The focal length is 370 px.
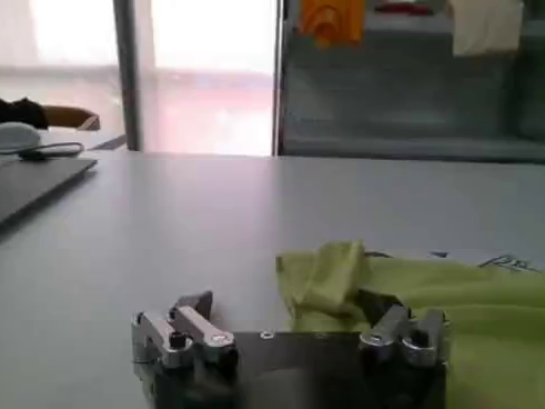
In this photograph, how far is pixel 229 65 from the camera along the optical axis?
5.437 feet

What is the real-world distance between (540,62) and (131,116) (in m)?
1.698

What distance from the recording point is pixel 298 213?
0.387 metres

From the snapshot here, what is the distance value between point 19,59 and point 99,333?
2014mm

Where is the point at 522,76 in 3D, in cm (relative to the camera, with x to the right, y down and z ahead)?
(95.8, -49.2, 141.9)

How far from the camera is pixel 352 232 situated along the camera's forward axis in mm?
344

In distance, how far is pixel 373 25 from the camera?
1.098 meters

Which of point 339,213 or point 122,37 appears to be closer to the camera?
point 339,213

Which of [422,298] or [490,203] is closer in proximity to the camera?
[422,298]

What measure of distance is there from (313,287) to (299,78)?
136.6cm

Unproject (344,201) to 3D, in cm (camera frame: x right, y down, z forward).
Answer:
(8.4, -0.3, 42.8)

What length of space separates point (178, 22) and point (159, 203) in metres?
1.501

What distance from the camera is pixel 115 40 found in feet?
5.412

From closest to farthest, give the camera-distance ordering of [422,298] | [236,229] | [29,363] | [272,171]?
[29,363]
[422,298]
[236,229]
[272,171]

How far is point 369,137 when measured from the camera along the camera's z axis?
1.252m

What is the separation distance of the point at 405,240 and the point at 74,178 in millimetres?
412

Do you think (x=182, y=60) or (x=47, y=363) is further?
(x=182, y=60)

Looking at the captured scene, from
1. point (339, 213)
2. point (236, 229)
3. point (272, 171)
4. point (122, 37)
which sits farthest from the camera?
point (122, 37)

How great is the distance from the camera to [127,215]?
365 mm

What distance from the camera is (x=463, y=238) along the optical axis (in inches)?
13.50

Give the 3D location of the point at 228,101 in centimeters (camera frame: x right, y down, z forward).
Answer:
(-20.7, -47.8, 171.0)

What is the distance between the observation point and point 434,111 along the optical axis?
1.518 metres

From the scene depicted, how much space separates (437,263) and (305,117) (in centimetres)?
131.5
